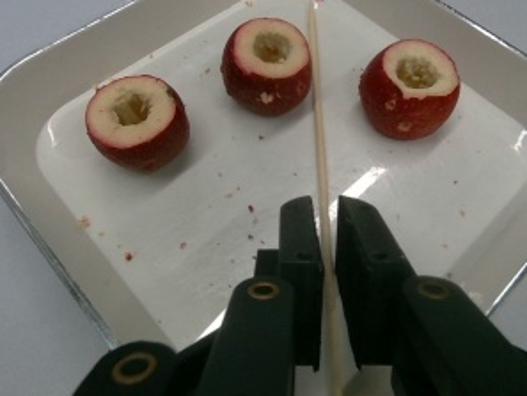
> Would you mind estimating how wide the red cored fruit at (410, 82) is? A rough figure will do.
0.03 m
